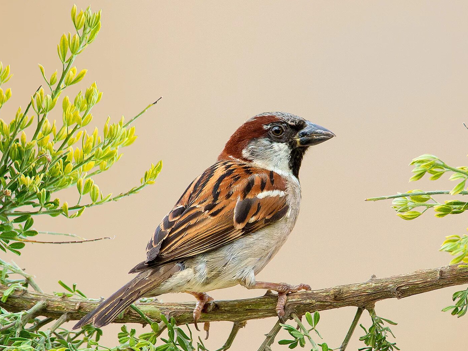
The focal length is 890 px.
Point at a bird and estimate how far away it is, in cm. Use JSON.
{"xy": [227, 221], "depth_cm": 38.5}
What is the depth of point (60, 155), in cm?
30.1
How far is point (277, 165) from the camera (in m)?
0.429
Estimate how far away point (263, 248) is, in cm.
39.1
